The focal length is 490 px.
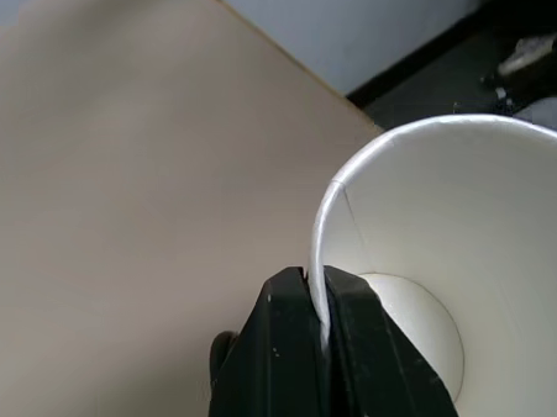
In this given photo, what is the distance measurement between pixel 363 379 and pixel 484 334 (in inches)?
3.44

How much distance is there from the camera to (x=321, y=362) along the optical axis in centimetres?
6.6

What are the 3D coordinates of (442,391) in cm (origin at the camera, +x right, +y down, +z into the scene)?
(2.1, 2.3, 6.1)

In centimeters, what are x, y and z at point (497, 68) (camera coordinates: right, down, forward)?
(51.3, -32.8, 119.1)

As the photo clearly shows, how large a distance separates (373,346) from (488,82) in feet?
4.11

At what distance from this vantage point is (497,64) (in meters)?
1.20

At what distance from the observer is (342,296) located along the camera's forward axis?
73 mm

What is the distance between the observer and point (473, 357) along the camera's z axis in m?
0.14

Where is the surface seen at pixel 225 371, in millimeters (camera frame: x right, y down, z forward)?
(-7, 22, 65)

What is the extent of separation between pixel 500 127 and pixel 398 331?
0.04 metres

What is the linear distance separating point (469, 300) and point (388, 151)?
71 mm

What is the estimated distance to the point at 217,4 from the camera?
0.43m

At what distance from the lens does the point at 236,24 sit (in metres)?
0.42

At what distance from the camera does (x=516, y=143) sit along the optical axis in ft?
0.28

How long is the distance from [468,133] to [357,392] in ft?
0.16

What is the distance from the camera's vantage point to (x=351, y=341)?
0.07m

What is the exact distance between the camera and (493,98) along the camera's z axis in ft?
3.81
